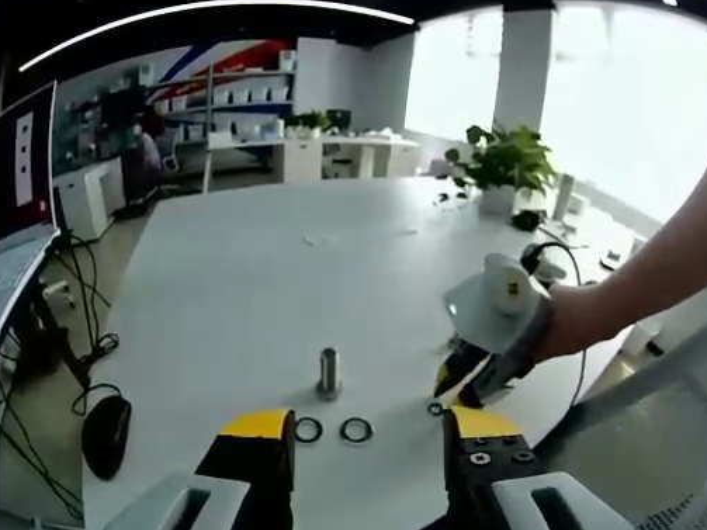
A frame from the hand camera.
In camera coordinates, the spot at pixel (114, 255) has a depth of 2.23 metres.
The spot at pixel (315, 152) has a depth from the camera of 3.08 metres.
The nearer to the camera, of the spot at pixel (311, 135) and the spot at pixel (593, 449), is the spot at pixel (593, 449).
